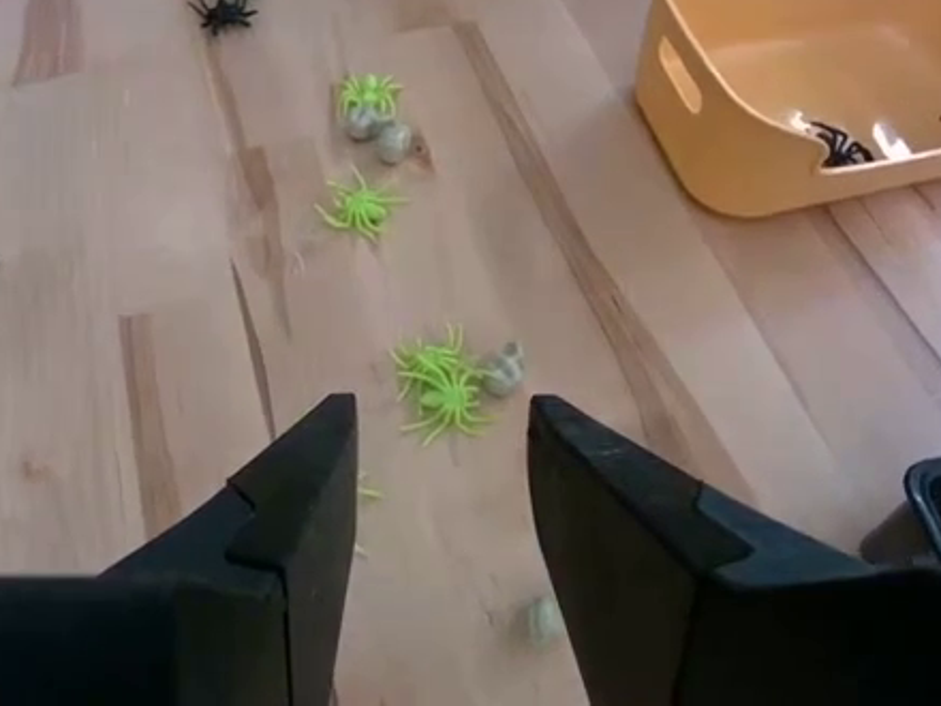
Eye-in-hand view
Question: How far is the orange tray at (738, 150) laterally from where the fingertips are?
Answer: 106 mm right.

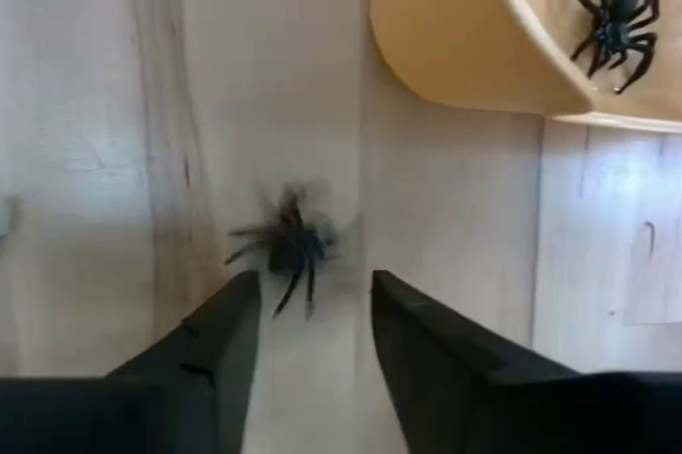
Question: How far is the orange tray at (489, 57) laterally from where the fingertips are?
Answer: 19 mm right.

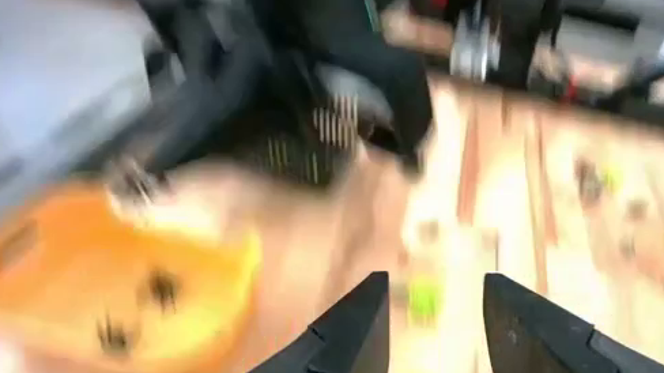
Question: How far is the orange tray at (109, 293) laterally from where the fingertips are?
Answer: 210 mm left.

